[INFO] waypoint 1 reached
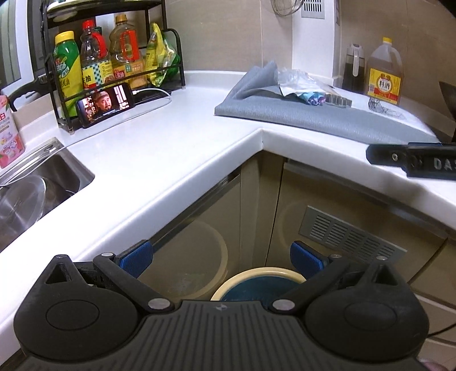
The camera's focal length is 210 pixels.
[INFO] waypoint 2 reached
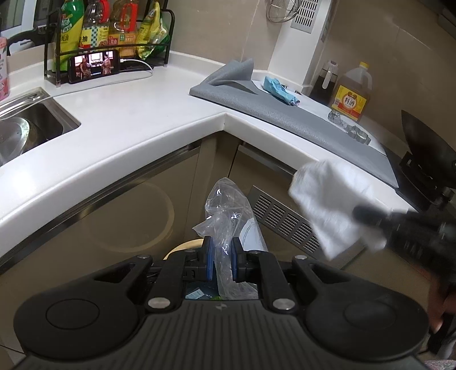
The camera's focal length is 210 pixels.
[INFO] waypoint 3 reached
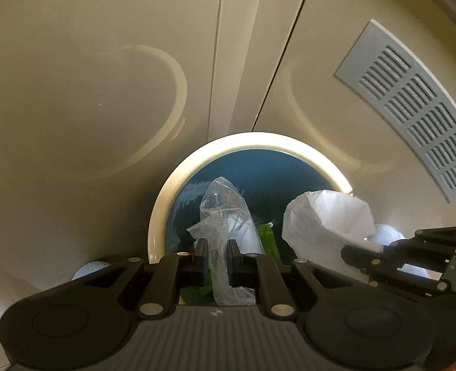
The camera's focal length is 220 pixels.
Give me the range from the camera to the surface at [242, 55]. roughly 24.4 centimeters
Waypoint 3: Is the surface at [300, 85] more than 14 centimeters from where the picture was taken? yes
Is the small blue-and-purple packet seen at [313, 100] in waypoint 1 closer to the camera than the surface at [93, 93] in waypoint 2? no
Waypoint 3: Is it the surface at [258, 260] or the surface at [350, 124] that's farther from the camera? the surface at [350, 124]
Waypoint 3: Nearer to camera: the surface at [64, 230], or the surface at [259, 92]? the surface at [64, 230]
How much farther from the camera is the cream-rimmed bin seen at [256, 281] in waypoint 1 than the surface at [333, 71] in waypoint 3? 30.8 centimeters
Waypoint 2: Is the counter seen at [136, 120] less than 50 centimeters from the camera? yes
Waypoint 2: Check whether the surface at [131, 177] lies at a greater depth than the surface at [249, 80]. no
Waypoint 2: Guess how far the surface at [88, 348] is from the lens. roughly 3.4 centimeters
